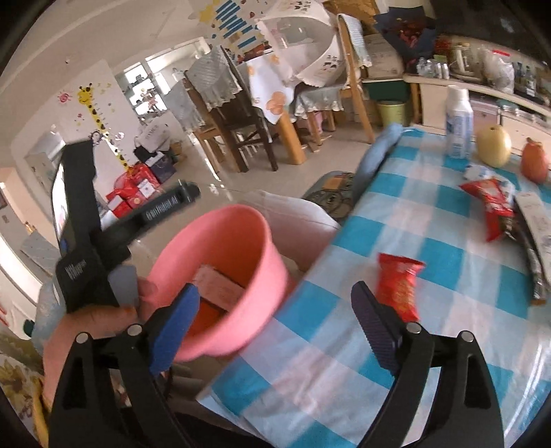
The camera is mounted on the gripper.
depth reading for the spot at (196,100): 120.8 centimetres
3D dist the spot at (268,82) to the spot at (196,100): 55.0 centimetres
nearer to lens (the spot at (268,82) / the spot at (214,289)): The spot at (214,289)
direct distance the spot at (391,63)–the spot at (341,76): 38.3 centimetres
